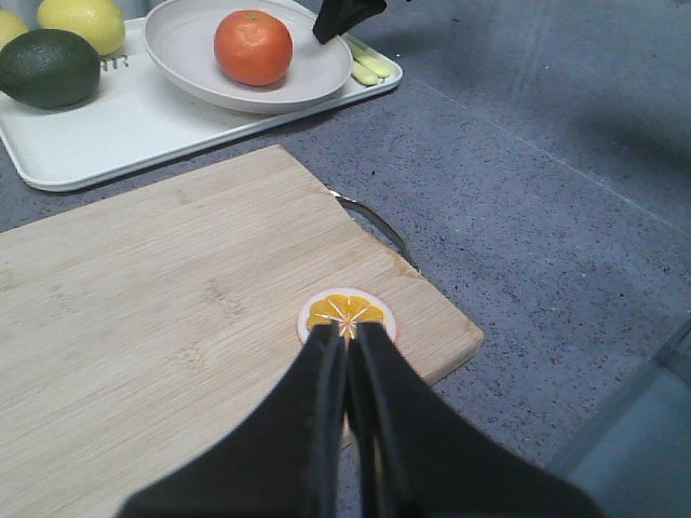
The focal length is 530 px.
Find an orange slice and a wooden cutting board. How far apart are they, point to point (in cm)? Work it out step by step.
Orange slice: at (349, 307), depth ≈ 31.9 cm
Wooden cutting board: at (152, 299), depth ≈ 32.2 cm
Gap in the image plane ≈ 11.9 cm
Depth gap = 32.2 - 31.9 = 0.3 cm
Distance = sqrt(gap in the image plane^2 + depth gap^2) = sqrt(11.9^2 + 0.3^2) = 11.9 cm
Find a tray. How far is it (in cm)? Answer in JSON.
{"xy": [143, 123], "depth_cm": 48.1}
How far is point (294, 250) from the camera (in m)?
0.356
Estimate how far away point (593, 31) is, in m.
0.698
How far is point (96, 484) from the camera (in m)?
0.244
